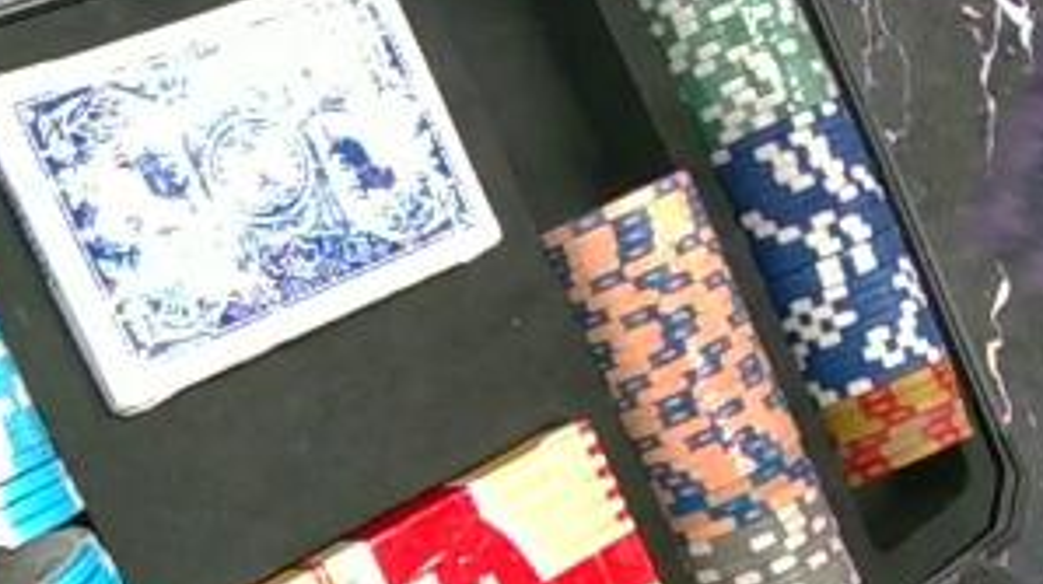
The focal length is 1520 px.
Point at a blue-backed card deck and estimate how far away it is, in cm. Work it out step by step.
Location: (232, 162)
Edges: (39, 257), (430, 77)
Apparent size = sqrt((430 - 39)^2 + (257 - 77)^2) = 430 px
True size ≈ 8.9 cm
Distance from the camera = focal length * true size / apparent size = 1520 * 8.9 / 430 = 31.5 cm
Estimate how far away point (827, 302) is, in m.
0.36
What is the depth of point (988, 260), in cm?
47.1
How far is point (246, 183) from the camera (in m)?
0.30
